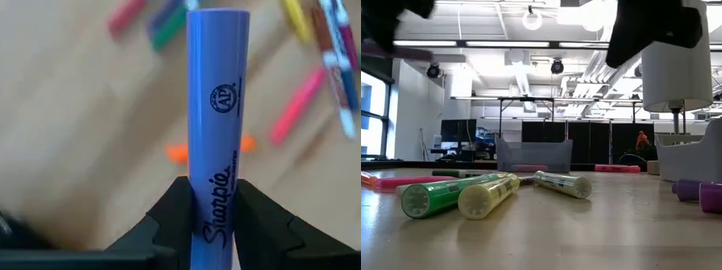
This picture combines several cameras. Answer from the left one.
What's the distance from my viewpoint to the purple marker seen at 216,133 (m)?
Maybe 0.081 meters.
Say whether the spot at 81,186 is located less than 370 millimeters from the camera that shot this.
Yes.
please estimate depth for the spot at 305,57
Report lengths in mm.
It's roughly 287 millimeters from the lens.
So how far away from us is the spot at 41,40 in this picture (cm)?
26.7 centimeters from the camera.
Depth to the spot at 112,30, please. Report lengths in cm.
It's about 26.9 centimeters away.
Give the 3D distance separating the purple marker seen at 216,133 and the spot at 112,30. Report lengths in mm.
I get 223 millimeters.
